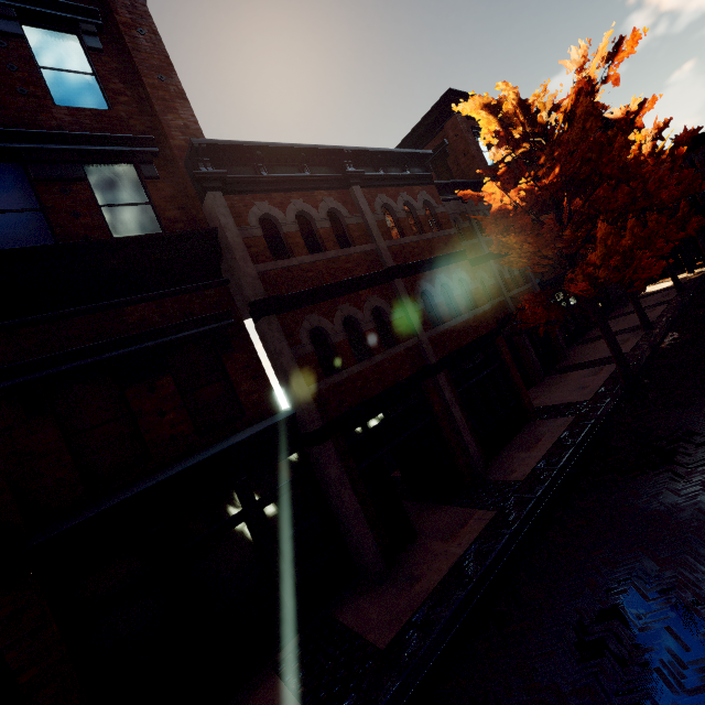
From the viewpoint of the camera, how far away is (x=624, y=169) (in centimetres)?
1057

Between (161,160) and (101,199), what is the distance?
1.60 meters

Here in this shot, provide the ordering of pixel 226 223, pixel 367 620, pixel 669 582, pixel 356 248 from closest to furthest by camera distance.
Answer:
1. pixel 669 582
2. pixel 367 620
3. pixel 226 223
4. pixel 356 248

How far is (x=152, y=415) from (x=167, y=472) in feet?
3.58

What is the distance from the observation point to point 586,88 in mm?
9094

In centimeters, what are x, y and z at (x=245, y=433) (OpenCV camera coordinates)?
(-207, 156, 680)

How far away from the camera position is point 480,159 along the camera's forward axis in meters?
18.8

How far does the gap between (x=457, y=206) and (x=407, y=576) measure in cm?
1422

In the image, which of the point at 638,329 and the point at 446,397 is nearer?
the point at 446,397

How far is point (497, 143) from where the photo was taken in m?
11.4

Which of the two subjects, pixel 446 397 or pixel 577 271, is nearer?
pixel 446 397

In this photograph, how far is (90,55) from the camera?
7422mm

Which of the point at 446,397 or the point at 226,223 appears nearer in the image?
the point at 226,223

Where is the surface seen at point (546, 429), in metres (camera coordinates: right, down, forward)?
(5.98, 2.35, 10.84)

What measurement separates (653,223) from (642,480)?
20.6 m

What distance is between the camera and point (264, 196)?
8.11 metres

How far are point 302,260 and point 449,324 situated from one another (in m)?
4.88

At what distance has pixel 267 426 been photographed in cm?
695

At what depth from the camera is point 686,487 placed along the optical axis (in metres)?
6.34

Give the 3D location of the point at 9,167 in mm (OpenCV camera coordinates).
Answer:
(-6065, -3261, 6230)

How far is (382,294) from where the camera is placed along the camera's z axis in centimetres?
939

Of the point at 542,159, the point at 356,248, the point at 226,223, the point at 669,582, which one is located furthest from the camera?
the point at 542,159

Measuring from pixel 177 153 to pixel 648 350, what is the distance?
669 inches
